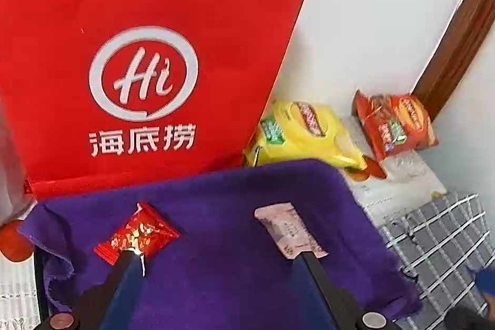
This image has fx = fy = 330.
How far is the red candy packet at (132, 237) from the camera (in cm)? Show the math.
Physical size ≈ 4.0 cm
Edge pixels: (121, 226), (151, 256)
Size in the image = √((151 − 121)² + (256 − 226)²) = 42 px
Depth = focal length × physical size ÷ size in the image = 330 × 4.0 ÷ 42 = 31.4 cm
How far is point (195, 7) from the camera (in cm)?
20.1
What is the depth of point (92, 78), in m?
0.220
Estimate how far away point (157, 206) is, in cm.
32.7
